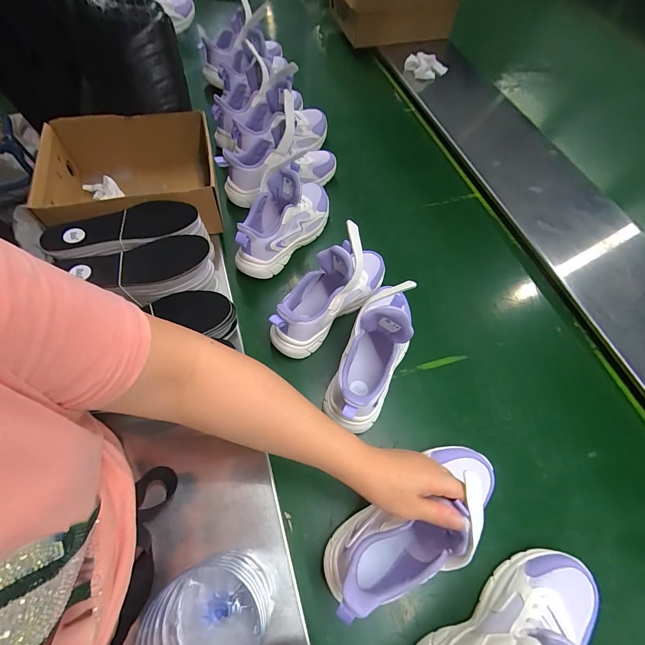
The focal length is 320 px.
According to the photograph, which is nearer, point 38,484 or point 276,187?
point 38,484

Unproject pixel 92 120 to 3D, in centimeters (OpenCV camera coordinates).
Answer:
(-39.5, -34.8, 55.6)

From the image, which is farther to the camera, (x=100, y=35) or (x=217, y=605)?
(x=100, y=35)

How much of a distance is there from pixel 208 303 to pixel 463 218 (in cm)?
52.8

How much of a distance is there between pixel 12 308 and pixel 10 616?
0.147m

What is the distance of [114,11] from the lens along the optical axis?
1.663 feet

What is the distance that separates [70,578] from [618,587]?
22.48 inches

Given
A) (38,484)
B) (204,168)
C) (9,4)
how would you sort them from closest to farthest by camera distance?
(38,484), (204,168), (9,4)

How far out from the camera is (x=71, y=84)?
827 mm

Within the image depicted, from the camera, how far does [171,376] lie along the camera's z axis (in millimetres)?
247

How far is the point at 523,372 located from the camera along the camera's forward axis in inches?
20.27

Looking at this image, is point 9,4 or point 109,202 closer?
point 109,202

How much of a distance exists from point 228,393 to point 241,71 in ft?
2.550

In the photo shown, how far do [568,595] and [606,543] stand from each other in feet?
0.375

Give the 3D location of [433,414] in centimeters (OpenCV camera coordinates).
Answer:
(16.4, 13.7, 47.9)

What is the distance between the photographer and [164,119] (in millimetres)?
590

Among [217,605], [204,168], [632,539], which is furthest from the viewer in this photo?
[204,168]

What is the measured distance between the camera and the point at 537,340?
54.2 centimetres

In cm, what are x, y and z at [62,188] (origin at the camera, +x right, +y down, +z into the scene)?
(-45.3, -23.2, 56.2)

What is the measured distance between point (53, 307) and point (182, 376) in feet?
0.319

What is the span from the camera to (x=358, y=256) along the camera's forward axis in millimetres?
434

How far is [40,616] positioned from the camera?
6.64 inches

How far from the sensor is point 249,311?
0.544m
